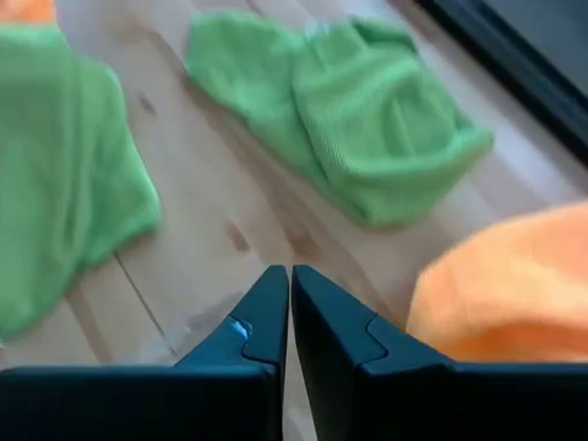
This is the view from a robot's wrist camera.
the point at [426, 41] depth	39 centimeters
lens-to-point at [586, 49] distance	160 centimeters
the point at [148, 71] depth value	34 centimeters
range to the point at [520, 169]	35 centimeters
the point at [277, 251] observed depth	30 centimeters
